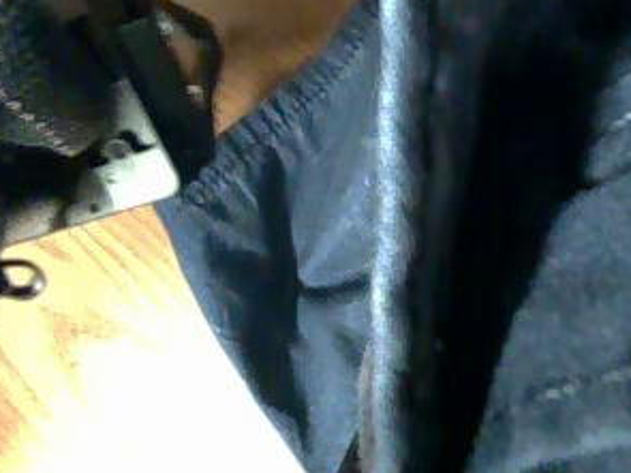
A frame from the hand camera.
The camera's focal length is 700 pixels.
> How far back from the lens is the surface at (x=185, y=56) (centimetres)? Reply in plain English.
I'd say 24.5 centimeters.
> How far back from the lens is the surface at (x=129, y=153) (centimetres)? Reply in plain English.
I'd say 20.2 centimeters.
> How far back from the lens is the surface at (x=18, y=238) (centimetres)? Reply in plain English.
I'd say 20.8 centimeters.
